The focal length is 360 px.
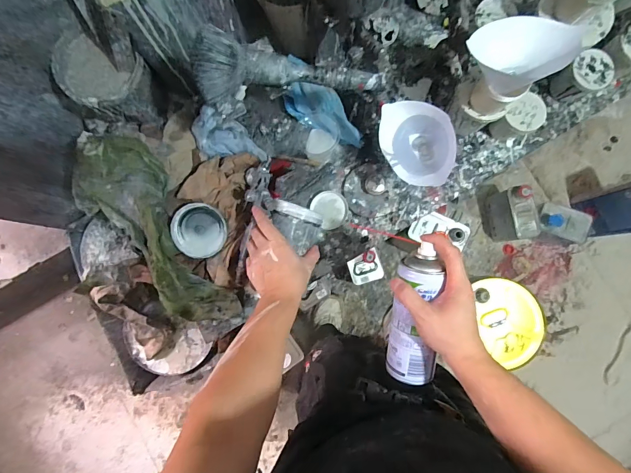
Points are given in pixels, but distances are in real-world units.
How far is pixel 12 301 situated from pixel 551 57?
5.865ft

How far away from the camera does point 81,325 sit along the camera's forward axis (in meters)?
1.377

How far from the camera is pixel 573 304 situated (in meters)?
1.239

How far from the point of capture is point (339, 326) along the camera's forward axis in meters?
1.253

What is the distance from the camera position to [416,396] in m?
0.462

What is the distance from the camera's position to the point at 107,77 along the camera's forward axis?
0.587 m

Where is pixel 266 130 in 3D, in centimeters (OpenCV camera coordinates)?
(-9.3, -20.2, 67.5)

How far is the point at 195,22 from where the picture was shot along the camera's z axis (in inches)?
20.50

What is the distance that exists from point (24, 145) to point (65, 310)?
2.892 ft

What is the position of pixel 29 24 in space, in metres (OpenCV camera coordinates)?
(-0.415, -0.309, 0.518)

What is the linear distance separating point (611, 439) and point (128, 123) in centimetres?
164.8

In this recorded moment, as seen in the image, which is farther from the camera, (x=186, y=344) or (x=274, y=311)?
(x=186, y=344)

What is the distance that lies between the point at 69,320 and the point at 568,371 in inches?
71.88

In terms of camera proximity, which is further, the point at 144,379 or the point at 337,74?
the point at 144,379

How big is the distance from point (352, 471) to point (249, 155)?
525 millimetres

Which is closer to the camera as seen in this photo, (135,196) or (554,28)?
(554,28)

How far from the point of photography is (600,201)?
1156mm

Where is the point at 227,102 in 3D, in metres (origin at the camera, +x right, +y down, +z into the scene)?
(-0.113, -0.171, 0.456)

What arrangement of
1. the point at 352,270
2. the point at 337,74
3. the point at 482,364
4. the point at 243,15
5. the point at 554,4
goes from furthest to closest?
the point at 352,270
the point at 243,15
the point at 554,4
the point at 337,74
the point at 482,364

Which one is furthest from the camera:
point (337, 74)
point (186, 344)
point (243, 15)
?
point (186, 344)

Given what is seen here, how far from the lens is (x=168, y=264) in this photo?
609 mm

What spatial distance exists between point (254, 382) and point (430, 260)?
25.4cm

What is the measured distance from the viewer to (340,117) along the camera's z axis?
0.620 meters
